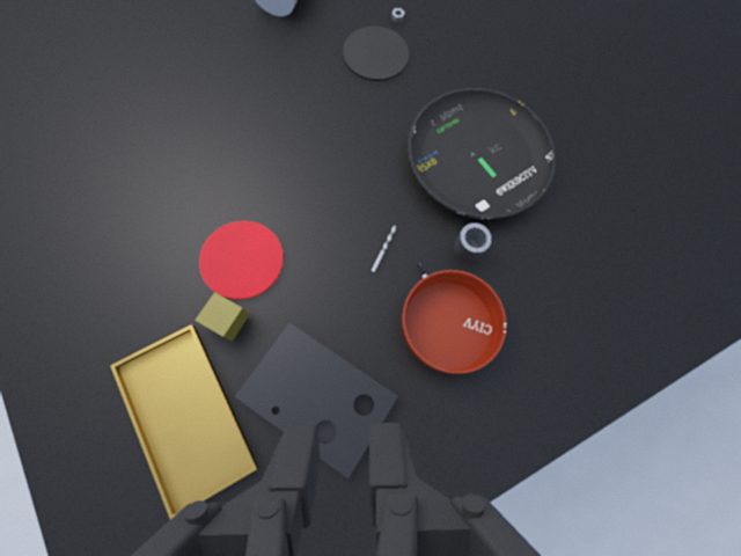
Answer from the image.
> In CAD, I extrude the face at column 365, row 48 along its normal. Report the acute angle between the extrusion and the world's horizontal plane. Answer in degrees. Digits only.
90
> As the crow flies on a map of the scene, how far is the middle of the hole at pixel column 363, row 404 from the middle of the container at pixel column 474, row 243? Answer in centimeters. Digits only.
22.7
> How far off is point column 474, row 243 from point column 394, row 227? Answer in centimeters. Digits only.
10.1
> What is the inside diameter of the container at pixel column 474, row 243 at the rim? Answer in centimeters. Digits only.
2.6
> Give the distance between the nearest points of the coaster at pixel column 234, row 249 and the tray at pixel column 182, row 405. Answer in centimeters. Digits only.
4.5
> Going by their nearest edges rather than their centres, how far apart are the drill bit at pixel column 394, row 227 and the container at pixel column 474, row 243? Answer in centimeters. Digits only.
7.6
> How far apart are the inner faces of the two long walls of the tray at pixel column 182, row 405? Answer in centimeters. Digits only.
8.5
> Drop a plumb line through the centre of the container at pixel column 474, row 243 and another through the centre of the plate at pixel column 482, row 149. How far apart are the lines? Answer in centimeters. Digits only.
13.0
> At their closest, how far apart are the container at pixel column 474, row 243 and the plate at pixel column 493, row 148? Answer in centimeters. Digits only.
1.6
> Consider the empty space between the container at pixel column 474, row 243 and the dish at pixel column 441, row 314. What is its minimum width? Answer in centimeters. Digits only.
2.6
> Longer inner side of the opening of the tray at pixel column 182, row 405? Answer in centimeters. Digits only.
16.4
